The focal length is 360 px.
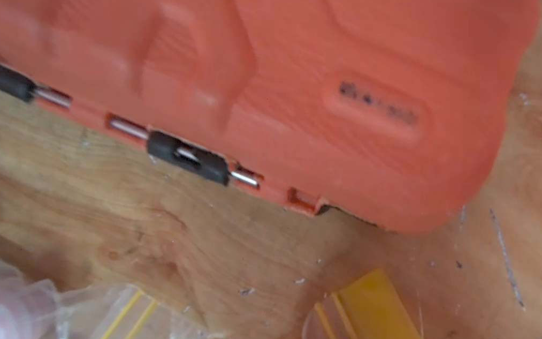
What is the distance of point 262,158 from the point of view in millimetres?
79

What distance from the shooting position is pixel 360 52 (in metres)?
0.077

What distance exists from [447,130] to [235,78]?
0.046m

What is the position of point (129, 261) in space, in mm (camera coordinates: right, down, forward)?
(-46, 30, 135)

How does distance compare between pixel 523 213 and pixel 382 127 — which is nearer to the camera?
pixel 382 127

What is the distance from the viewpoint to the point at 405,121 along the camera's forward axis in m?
0.072

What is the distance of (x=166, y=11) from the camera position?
3.36 inches

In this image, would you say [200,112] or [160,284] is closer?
[200,112]

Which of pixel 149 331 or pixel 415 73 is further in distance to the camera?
pixel 149 331

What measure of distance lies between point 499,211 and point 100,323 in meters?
0.141

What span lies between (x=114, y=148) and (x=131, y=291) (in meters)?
0.047

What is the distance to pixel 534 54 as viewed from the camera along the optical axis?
0.407 ft

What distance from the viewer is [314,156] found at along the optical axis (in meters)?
0.074

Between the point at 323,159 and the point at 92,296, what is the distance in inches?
4.00

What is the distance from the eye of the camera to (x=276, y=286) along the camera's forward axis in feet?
0.407

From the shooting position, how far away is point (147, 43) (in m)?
0.084

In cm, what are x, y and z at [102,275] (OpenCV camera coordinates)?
(-5.5, 3.4, 13.6)

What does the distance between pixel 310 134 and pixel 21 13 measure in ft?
0.212

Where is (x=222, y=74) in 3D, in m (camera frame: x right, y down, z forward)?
(-0.009, -0.018, 0.080)

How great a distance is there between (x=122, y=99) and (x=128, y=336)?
79mm

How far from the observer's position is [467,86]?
2.83 inches
